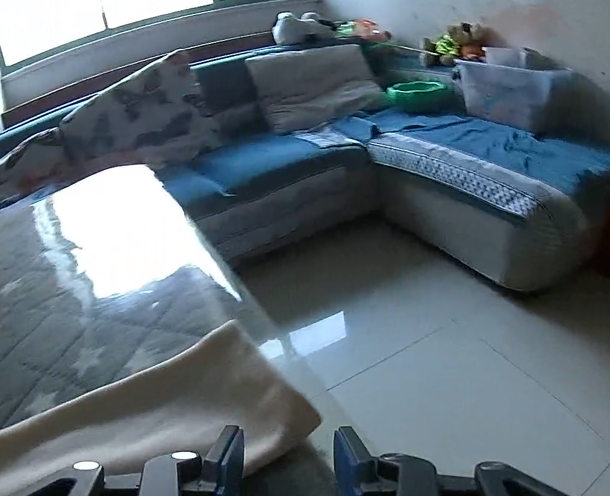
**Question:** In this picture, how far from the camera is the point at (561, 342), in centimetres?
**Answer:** around 111.6 centimetres

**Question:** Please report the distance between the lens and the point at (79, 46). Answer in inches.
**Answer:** around 89.4 inches

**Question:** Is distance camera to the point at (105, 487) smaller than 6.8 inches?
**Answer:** yes

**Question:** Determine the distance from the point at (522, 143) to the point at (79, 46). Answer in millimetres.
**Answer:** around 2426 millimetres

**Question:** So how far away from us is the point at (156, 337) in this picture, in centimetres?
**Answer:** around 25.4 centimetres

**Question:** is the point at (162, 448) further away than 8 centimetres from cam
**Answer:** yes

